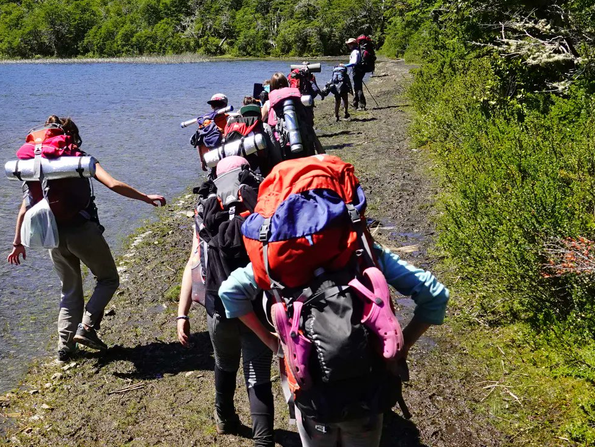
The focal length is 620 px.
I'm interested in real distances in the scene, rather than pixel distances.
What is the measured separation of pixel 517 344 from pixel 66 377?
425 centimetres

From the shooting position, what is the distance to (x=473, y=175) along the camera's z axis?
8837 mm

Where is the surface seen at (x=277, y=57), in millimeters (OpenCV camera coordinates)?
(-2849, -20849, 79549)

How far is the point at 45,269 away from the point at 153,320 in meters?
2.75

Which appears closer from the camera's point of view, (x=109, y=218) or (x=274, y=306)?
(x=274, y=306)

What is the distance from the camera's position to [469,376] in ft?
18.0

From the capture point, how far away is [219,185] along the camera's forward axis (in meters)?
3.87

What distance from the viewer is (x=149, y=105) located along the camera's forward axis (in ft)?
101

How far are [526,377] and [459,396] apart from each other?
1.80ft

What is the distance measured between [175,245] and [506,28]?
763cm

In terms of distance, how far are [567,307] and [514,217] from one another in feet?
3.11

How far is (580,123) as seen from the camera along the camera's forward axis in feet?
25.9

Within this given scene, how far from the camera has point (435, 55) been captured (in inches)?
906

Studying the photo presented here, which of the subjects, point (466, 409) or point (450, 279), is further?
point (450, 279)

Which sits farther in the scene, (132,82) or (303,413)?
(132,82)

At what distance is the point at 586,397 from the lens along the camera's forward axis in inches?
189

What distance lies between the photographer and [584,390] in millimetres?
4888

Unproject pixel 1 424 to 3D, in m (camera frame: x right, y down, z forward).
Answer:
(-2.61, 1.77, 5.06)

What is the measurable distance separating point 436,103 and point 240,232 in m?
14.2

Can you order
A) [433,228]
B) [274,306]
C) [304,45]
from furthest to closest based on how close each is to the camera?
1. [304,45]
2. [433,228]
3. [274,306]

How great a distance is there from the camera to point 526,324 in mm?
6063

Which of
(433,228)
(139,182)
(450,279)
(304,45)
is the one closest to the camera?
(450,279)

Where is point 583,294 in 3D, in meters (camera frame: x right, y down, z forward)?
(2.20, 0.57, 5.24)
